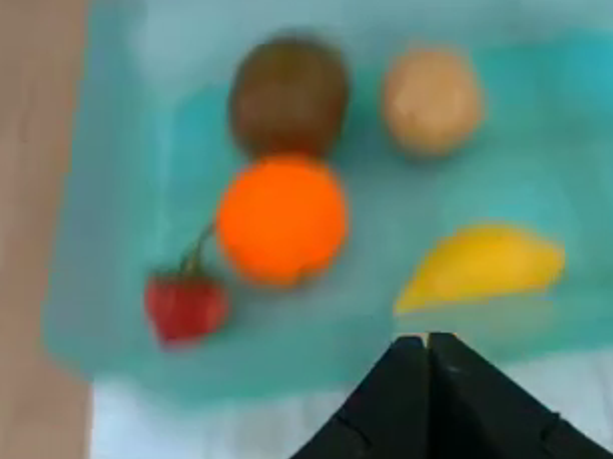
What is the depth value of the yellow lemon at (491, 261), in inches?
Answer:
8.7
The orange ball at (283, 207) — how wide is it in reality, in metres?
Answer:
0.049
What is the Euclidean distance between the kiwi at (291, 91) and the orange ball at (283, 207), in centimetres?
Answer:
5.3
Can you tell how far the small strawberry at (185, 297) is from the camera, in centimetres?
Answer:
23.9
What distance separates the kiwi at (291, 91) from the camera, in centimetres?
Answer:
26.6
